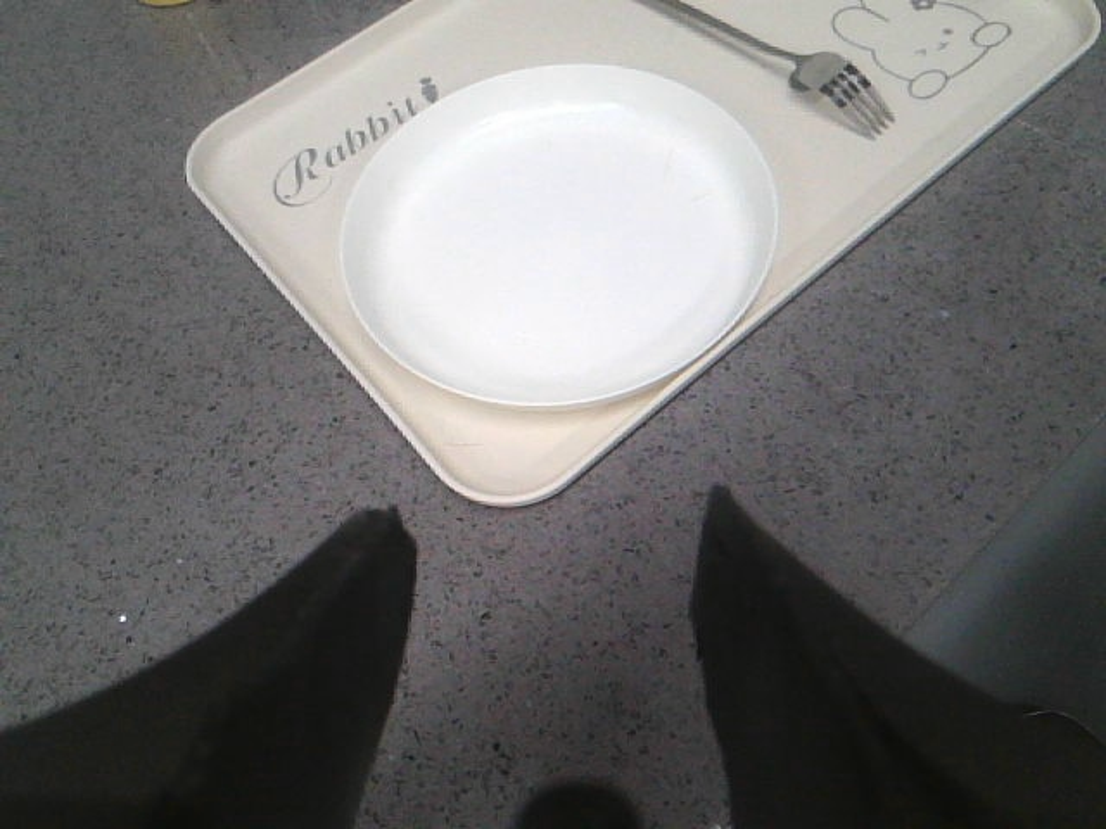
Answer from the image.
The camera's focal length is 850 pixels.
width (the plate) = 18 cm
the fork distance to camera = 40 cm
